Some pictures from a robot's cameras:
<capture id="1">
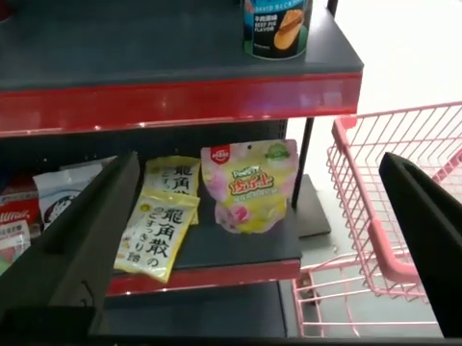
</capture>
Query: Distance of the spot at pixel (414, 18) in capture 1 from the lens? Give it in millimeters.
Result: 2304 millimeters
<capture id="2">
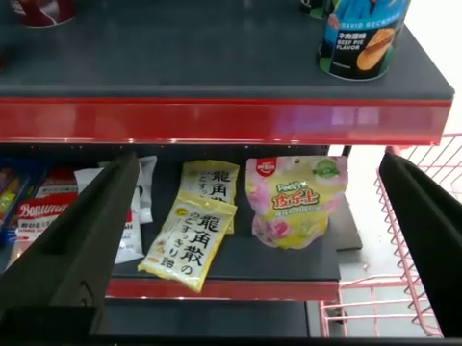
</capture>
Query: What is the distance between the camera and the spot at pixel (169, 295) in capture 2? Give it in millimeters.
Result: 624 millimeters
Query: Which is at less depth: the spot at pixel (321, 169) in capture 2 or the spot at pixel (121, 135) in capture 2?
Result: the spot at pixel (121, 135) in capture 2
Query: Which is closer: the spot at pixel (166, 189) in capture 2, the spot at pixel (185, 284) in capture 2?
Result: the spot at pixel (185, 284) in capture 2
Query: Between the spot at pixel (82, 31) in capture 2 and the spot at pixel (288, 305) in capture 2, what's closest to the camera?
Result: the spot at pixel (82, 31) in capture 2
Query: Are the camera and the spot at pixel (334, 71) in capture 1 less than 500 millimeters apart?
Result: yes
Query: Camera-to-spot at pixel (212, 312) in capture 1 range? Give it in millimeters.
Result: 1005 millimeters
